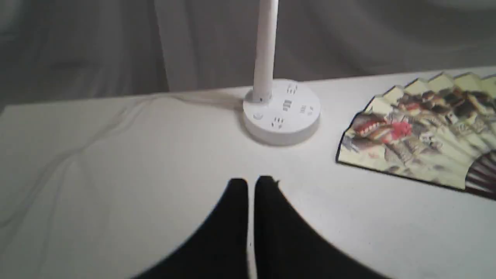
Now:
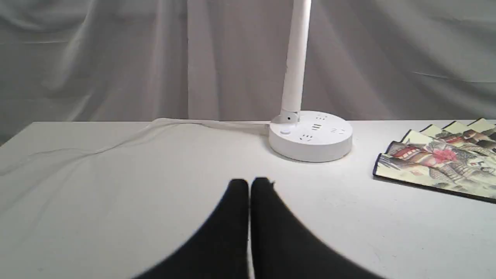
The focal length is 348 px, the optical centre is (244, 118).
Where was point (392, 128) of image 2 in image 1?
[358, 90]
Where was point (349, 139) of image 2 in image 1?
[317, 119]
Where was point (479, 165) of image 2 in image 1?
[430, 140]
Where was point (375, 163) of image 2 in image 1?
[338, 145]
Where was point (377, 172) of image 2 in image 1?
[339, 157]
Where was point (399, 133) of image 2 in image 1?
[363, 99]
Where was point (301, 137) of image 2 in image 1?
[273, 122]
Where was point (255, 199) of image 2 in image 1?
on the gripper
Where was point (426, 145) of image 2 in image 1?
[386, 115]
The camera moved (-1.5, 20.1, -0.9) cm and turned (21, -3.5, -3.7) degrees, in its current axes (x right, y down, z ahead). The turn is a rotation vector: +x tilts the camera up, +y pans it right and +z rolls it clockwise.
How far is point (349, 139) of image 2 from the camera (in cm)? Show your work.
Same point in image 1: (317, 119)
Lens distortion: small
Without the rotation = (317, 119) rotated by (-21, 3.5, 3.7) degrees = (342, 260)
Shift in y = 260 - 139 = 121 px
Pixels from centre = 260 - 118 = 142 px
Depth = (focal length · move down - pixels from centre · move ahead) / shift = (348 · 20.1 - 142 · (-0.9)) / 121 = (6994.8 - (-127.8)) / 121 = 7122.6 / 121 = 58.9 cm
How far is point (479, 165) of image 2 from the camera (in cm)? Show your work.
Same point in image 1: (430, 140)
Lens distortion: small
Without the rotation = (430, 140) rotated by (-21, 3.5, 3.7) degrees = (474, 296)
Shift in y = 296 - 165 = 131 px
Pixels from centre = 296 - 118 = 178 px
Depth = (focal length · move down - pixels from centre · move ahead) / shift = (348 · 20.1 - 178 · (-0.9)) / 131 = (6994.8 - (-160.2)) / 131 = 7155 / 131 = 54.6 cm
